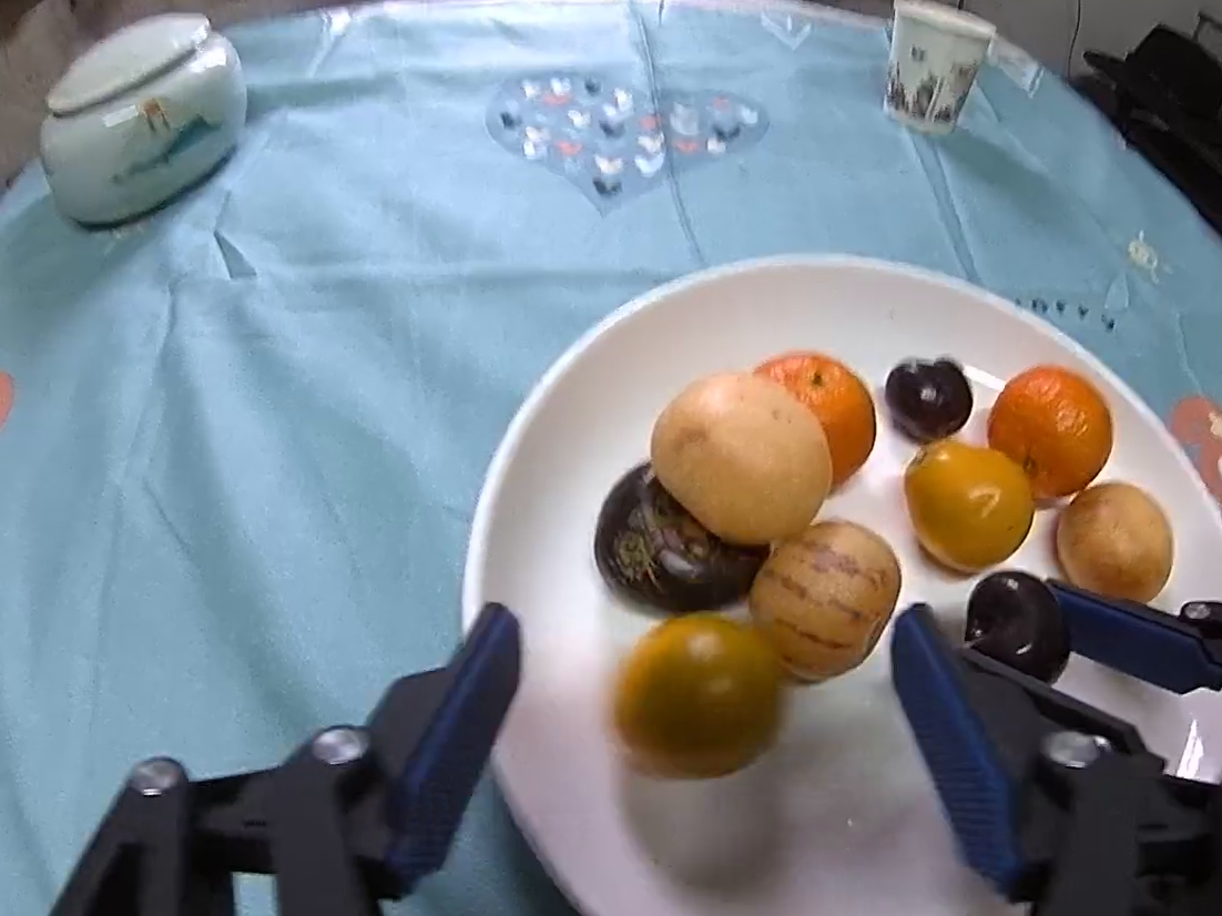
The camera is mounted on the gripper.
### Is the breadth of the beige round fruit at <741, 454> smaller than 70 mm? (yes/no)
yes

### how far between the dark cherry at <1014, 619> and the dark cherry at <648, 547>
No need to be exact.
approx. 93 mm

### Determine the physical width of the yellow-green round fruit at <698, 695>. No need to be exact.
approx. 37 mm

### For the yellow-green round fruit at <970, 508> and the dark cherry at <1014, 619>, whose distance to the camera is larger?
the yellow-green round fruit

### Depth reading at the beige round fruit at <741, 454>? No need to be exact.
approx. 159 mm

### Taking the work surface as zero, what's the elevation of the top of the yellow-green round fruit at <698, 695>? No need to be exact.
approx. 40 mm

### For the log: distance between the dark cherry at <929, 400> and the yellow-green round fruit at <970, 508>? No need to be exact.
approx. 50 mm

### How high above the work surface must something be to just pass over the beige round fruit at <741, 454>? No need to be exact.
approx. 60 mm

